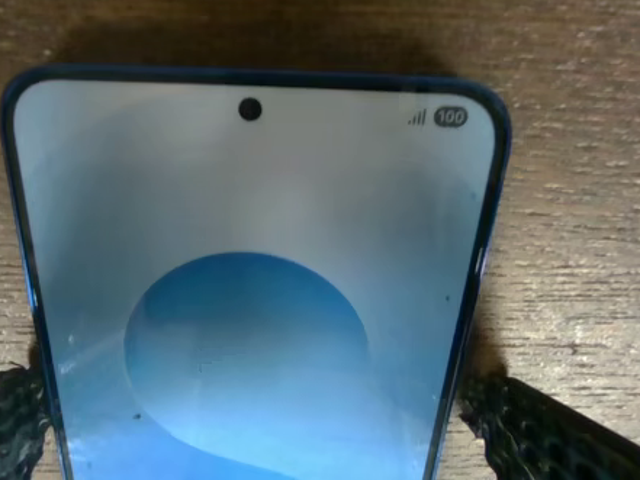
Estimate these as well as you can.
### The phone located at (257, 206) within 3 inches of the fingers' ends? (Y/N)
Y

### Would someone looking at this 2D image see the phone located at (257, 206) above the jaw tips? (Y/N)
Y

